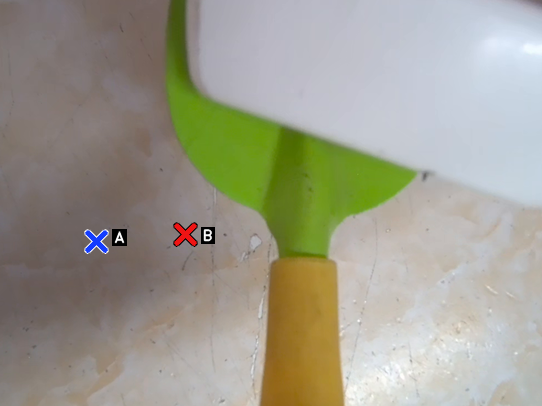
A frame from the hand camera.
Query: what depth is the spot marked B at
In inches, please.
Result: 7.6 in
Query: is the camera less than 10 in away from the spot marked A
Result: yes
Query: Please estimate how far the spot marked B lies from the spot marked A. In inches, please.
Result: 1.7 in
